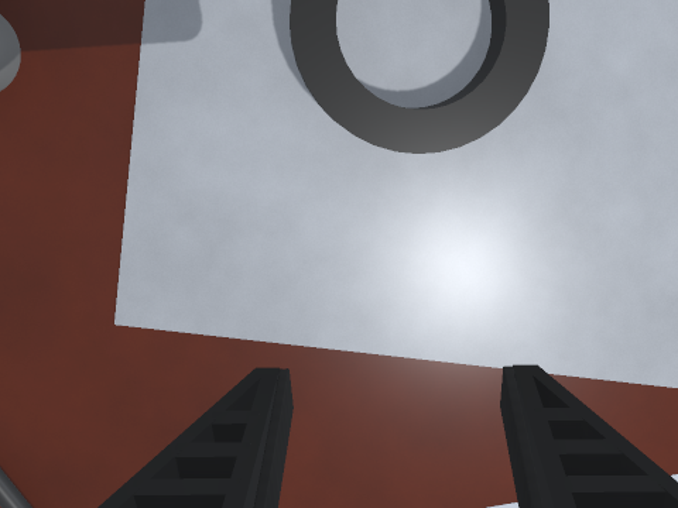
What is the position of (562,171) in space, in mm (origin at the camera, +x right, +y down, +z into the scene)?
(113, -42, 370)

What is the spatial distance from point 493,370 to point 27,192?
0.811 feet

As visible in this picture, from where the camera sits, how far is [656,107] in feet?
1.20

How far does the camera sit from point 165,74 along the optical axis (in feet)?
1.14

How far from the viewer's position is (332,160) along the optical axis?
14.20 inches

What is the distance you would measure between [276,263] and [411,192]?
0.07 meters

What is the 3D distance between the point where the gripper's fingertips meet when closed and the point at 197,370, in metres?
0.27

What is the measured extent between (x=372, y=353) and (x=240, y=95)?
0.14m

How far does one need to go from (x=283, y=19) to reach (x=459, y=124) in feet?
0.31

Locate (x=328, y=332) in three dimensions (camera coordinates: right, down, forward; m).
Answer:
(-0.005, 0.040, 0.380)

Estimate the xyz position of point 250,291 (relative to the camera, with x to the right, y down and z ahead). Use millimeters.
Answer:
(-44, 19, 372)

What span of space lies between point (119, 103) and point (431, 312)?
18.2cm

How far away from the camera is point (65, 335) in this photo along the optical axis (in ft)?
1.22

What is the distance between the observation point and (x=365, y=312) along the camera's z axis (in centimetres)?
37.9

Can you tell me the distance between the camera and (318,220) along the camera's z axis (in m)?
0.37

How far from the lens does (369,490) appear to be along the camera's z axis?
402mm

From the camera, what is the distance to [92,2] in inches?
13.35

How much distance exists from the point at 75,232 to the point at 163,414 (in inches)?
3.99

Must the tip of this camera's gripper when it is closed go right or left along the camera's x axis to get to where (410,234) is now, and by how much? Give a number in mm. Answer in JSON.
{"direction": "right", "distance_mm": 26}

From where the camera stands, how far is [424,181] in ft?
1.20
